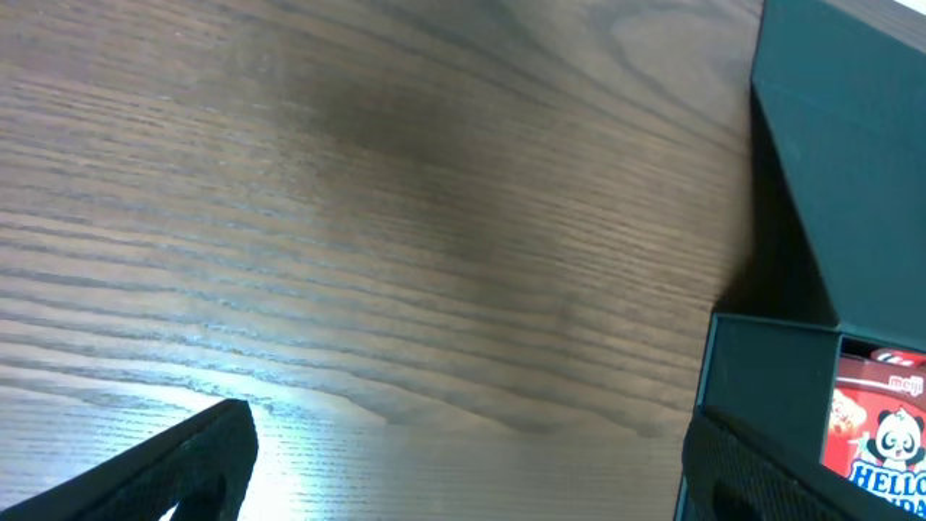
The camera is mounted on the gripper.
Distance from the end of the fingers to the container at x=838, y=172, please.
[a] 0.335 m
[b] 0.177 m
[a]
